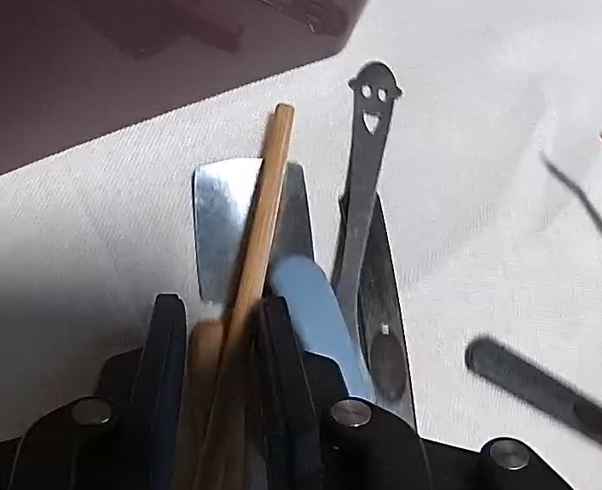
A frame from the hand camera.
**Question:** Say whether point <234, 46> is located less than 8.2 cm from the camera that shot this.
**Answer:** no

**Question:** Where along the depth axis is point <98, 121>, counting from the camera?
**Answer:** 14.3 cm

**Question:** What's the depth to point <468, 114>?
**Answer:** 18.1 cm

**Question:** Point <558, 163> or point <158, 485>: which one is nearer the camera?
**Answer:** point <158, 485>

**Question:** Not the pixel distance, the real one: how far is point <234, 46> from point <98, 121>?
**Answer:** 4.6 cm

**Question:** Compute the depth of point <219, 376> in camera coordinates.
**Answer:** 12.6 cm

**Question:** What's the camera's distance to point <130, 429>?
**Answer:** 7.8 cm

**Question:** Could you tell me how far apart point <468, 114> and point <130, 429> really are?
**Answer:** 15.6 cm

